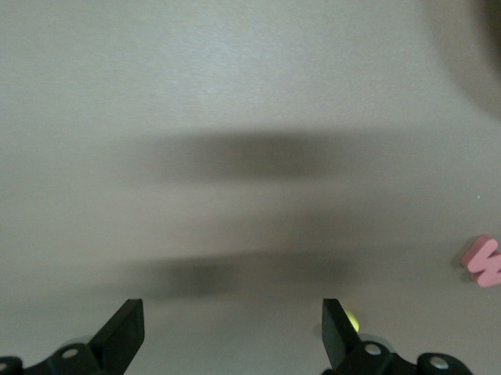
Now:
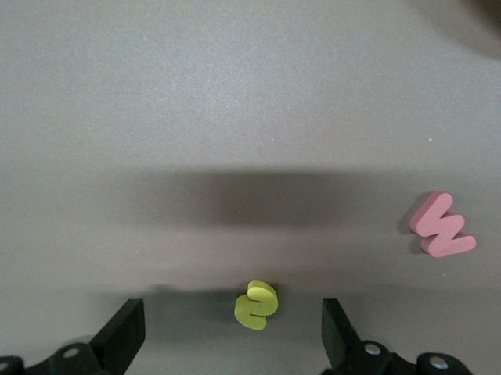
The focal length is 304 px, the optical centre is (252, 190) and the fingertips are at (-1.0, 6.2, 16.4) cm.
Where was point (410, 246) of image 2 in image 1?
[460, 277]
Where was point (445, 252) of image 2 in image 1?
[491, 283]
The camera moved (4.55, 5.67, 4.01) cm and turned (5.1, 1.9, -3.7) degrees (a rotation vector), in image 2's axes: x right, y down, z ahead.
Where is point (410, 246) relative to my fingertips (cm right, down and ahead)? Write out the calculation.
Match in image 1: (460, 277)
Lens distortion: small
Without the rotation = (460, 277) rotated by (-5.1, -1.9, 3.7) degrees = (445, 318)
Shift in y = 318 - 246 = 72 px
Pixels from centre = 318 - 190 = 128 px
Depth = (focal length * move down - pixels from centre * move ahead) / shift = (304 * 5.67 - 128 * 4.01) / 72 = (1723.68 - 513.28) / 72 = 1210.4 / 72 = 16.8 cm
Right of the camera = (x - centre x) * depth / focal length = (410 - 252) * 16.8 / 304 = 8.7 cm
Down from the camera = (y - centre y) * depth / focal length = (246 - 190) * 16.8 / 304 = 3.1 cm
From the fingertips = (right, down, depth) - fingertips = (8.7, 3.1, 16.8) - (-1.0, 6.2, 16.4) = (9.7, -3.1, 0.4) cm
Is that point where the fingertips would close? no
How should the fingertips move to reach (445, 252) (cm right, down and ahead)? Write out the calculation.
Match in image 1: (491, 283)
Lens distortion: small
Without the rotation = (491, 283) rotated by (-5.1, -1.9, 3.7) degrees = (475, 326)
Shift in y = 326 - 252 = 74 px
Pixels from centre = 326 - 190 = 136 px
Depth = (focal length * move down - pixels from centre * move ahead) / shift = (304 * 5.67 - 136 * 4.01) / 74 = (1723.68 - 545.36) / 74 = 1178.32 / 74 = 15.9 cm
Right of the camera = (x - centre x) * depth / focal length = (445 - 252) * 15.9 / 304 = 10.1 cm
Down from the camera = (y - centre y) * depth / focal length = (252 - 190) * 15.9 / 304 = 3.2 cm
From the fingertips = (right, down, depth) - fingertips = (10.1, 3.2, 15.9) - (-1.0, 6.2, 16.4) = (11.1, -3.0, -0.5) cm
Is that point where the fingertips would close? no
